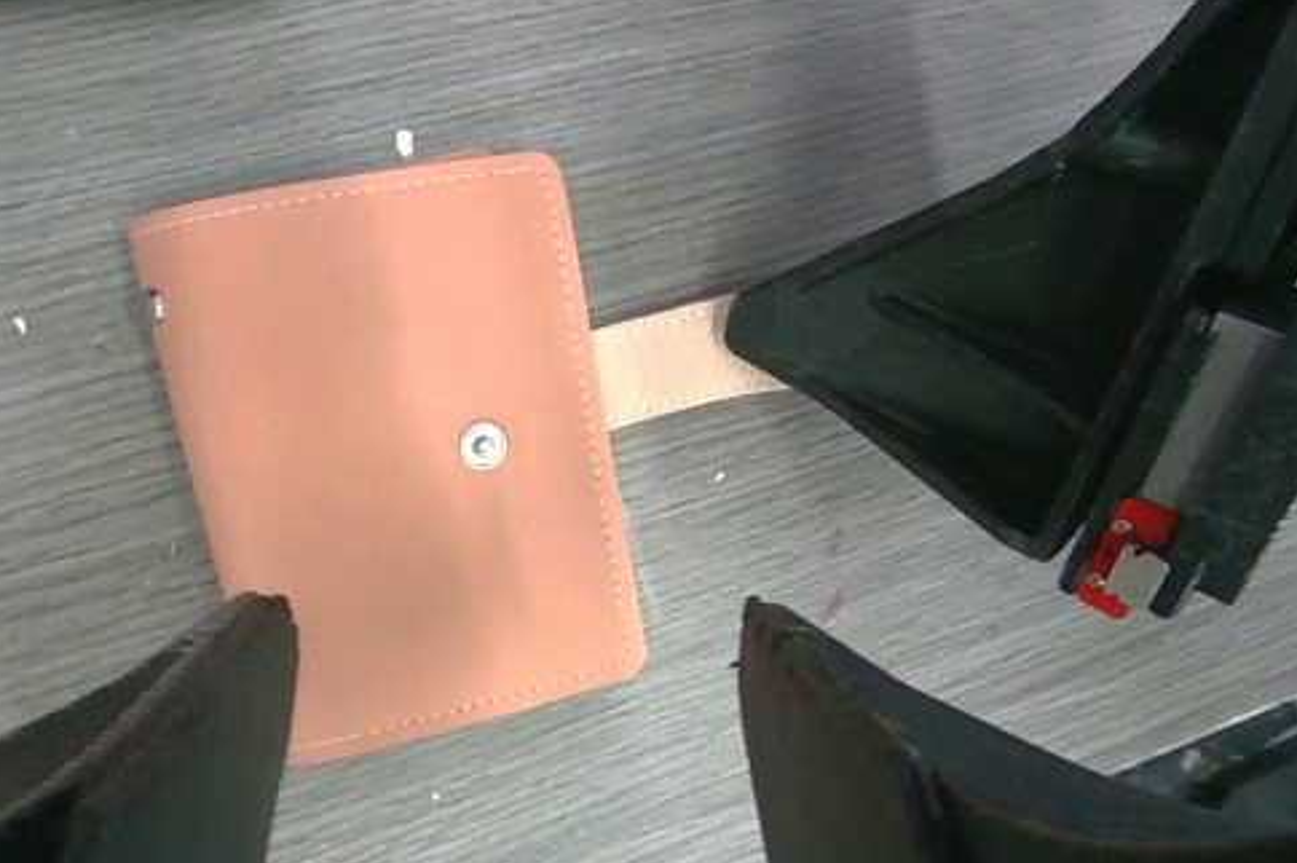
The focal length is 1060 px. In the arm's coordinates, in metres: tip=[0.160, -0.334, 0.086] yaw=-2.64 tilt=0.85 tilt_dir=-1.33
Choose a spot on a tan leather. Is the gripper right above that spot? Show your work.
Tan leather: pixel (663, 363)
Where the gripper would land: (440, 583)
Gap right in the picture ≈ 0.052 m
Gap up in the picture ≈ 0.043 m
Picture right, in the arm's axes = (cos(yaw), sin(yaw)) = (cos(-2.64), sin(-2.64)) = (-0.877, -0.481)
Picture up, in the arm's axes = (-sin(yaw), cos(yaw)) = (0.481, -0.877)
Move = gap right · picture right + gap up · picture up = 0.052 · (-0.877, -0.481) + 0.043 · (0.481, -0.877) = (-0.025, -0.063) m
New position = tip + move = (0.160, -0.334) + (-0.025, -0.063) = (0.135, -0.397) m
Distance to move = √((-0.025)² + (-0.063)²) = 0.068 m
Lined up (within 0.02 m)? 0.068 ≥ 0.02, so no
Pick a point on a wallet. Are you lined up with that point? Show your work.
Wallet: pixel (395, 392)
Where the gripper would land: (440, 583)
Gap right in the picture ≈ -0.008 m
Gap up in the picture ≈ 0.035 m
Picture right, in the arm's axes = (cos(yaw), sin(yaw)) = (cos(-2.64), sin(-2.64)) = (-0.877, -0.481)
Picture up, in the arm's axes = (-sin(yaw), cos(yaw)) = (0.481, -0.877)
Move = gap right · picture right + gap up · picture up = -0.008 · (-0.877, -0.481) + 0.035 · (0.481, -0.877) = (0.024, -0.027) m
New position = tip + move = (0.160, -0.334) + (0.024, -0.027) = (0.184, -0.361) m
Distance to move = √(0.024² + (-0.027)²) = 0.036 m
Lined up (within 0.02 m)? 0.036 ≥ 0.02, so no
